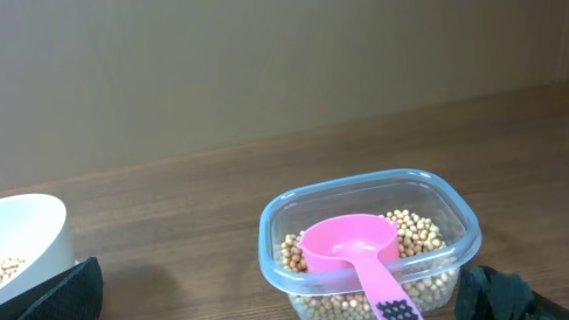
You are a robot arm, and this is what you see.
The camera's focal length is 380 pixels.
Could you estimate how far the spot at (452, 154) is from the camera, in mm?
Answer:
489
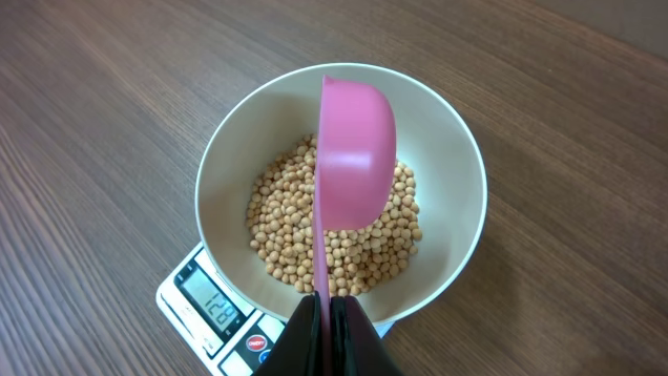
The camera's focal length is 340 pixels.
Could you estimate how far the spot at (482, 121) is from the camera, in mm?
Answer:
323
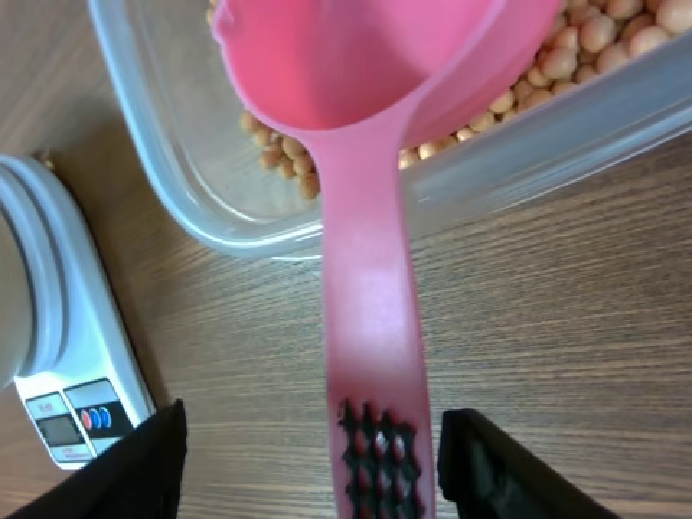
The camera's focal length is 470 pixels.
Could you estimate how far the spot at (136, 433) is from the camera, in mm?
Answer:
77
